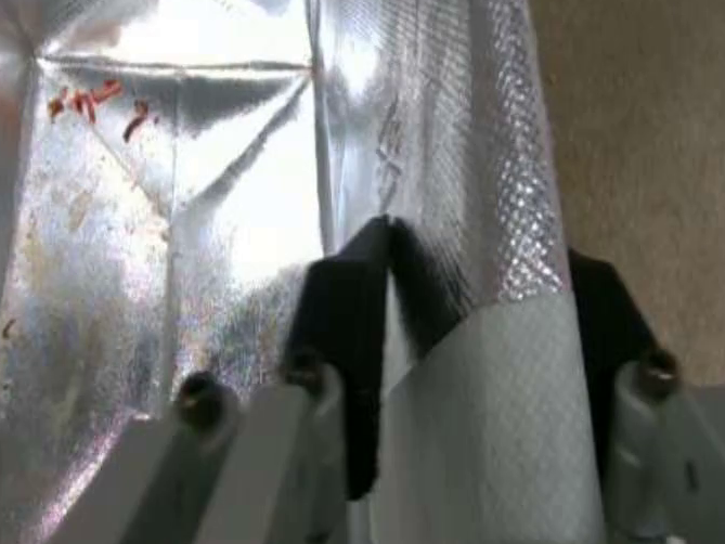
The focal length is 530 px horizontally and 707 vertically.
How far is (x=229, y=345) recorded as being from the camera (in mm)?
310

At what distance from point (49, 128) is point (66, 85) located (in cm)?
2.5

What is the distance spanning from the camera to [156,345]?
12.06 inches

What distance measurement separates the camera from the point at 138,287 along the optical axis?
315mm

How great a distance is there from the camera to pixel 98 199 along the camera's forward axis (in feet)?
1.07

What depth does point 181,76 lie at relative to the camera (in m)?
0.36

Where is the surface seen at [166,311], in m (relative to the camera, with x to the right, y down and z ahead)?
(-0.111, 0.017, 0.312)

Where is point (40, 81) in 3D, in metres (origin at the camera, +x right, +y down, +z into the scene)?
(-0.202, -0.090, 0.344)

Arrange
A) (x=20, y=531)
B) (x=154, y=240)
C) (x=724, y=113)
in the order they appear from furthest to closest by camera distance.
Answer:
(x=724, y=113) > (x=154, y=240) > (x=20, y=531)

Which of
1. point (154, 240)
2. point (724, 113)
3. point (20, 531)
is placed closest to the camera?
point (20, 531)

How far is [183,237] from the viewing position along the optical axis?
1.065ft

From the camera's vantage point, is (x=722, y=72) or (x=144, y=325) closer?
(x=144, y=325)

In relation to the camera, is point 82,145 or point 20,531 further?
point 82,145

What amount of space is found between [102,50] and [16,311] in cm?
13.4

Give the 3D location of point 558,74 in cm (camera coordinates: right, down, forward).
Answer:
(17.1, -12.9, 43.8)

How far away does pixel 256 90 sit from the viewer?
36.4 cm

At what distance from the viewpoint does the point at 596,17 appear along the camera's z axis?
0.47 metres

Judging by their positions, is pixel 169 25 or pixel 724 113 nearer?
pixel 169 25

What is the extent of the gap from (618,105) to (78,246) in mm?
418

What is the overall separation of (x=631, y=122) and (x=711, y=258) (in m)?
0.11

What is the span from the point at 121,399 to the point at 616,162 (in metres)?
0.38

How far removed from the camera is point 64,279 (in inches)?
12.29

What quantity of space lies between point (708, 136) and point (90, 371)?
0.50 meters
